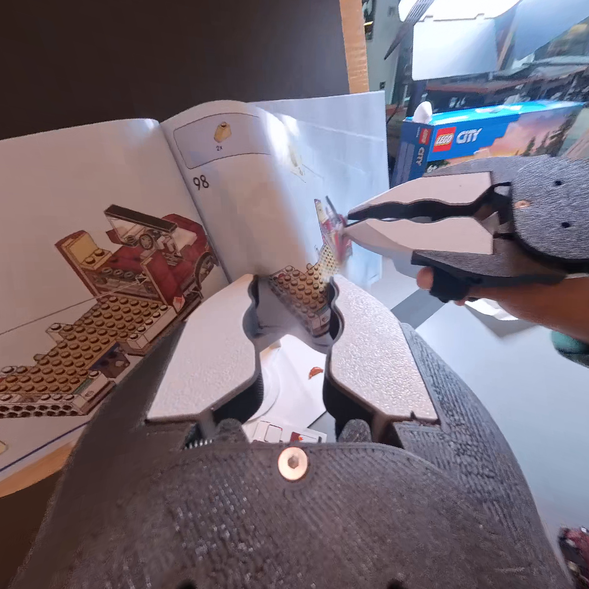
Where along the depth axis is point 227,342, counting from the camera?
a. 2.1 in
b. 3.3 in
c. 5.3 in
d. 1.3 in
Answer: b
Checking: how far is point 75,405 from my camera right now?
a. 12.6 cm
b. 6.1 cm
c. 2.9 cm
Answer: a
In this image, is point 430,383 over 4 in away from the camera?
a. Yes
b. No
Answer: b
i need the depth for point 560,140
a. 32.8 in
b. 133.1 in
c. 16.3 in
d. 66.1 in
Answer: c
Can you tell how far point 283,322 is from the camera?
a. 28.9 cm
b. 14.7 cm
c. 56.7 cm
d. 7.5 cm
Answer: b
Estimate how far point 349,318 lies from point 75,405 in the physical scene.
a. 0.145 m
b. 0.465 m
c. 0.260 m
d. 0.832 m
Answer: a
